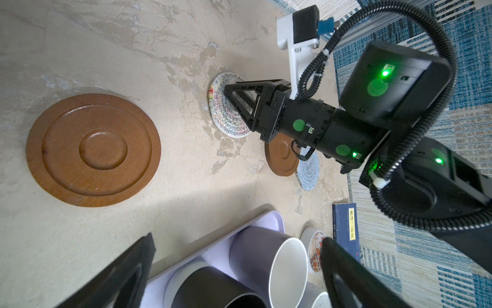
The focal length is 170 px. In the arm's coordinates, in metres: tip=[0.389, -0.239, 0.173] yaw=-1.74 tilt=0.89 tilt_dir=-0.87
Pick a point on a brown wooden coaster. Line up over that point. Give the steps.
Brown wooden coaster: at (93, 148)
Where the gripper would land: (156, 211)
Error right in the image ~ -0.068 m
Error up in the image ~ 0.065 m
Image right, in the arm's axes = (cos(yaw), sin(yaw)) = (cos(-1.74), sin(-1.74)) = (-0.168, -0.986)
Image up, in the arm's axes = (-sin(yaw), cos(yaw)) = (0.986, -0.168)
Move = error right * image right + error up * image up = -0.068 * (-0.168, -0.986) + 0.065 * (0.986, -0.168) = (0.076, 0.056) m
New position = tip + move = (0.389, -0.239) + (0.076, 0.056) = (0.465, -0.183) m
Length of the move = sqrt(0.076**2 + 0.056**2) = 0.094 m
Already lined up (within 0.02 m)? 0.094 >= 0.02, so no
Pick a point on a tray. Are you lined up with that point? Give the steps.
Tray: at (214, 253)
Where the gripper would land: (156, 211)
Error right in the image ~ 0.085 m
Error up in the image ~ -0.067 m
Image right, in the arm's axes = (cos(yaw), sin(yaw)) = (cos(-1.74), sin(-1.74)) = (-0.168, -0.986)
Image up, in the arm's axes = (-sin(yaw), cos(yaw)) = (0.986, -0.168)
Move = error right * image right + error up * image up = 0.085 * (-0.168, -0.986) + (-0.067) * (0.986, -0.168) = (-0.080, -0.073) m
New position = tip + move = (0.389, -0.239) + (-0.080, -0.073) = (0.309, -0.312) m
Length of the move = sqrt((-0.080)**2 + (-0.073)**2) = 0.108 m
Lined up (within 0.02 m)? 0.108 >= 0.02, so no
